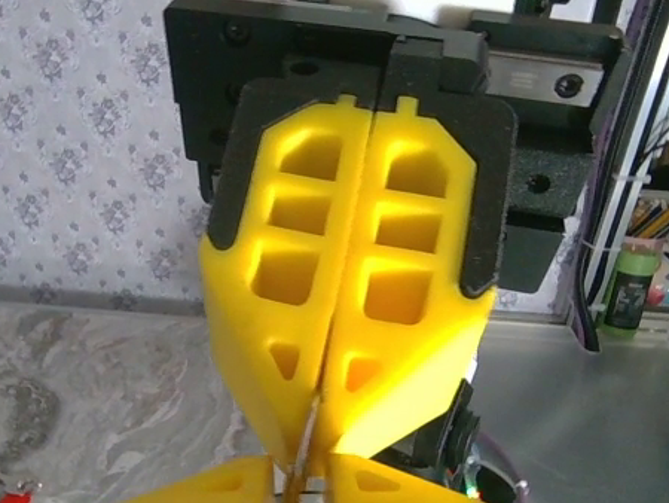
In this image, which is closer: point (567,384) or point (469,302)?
Point (469,302).
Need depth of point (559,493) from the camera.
Approximately 52.6cm.
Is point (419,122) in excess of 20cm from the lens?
No.
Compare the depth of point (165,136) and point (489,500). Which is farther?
Point (165,136).
